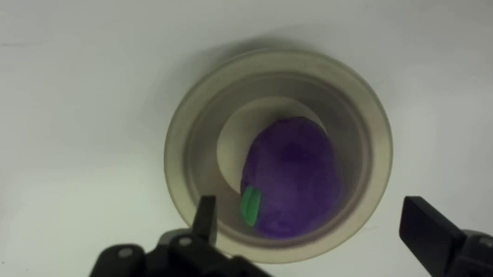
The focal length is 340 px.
Measured across, the tan bowl comes to 0.16 metres.
The camera depth at the tan bowl is 0.24 metres.
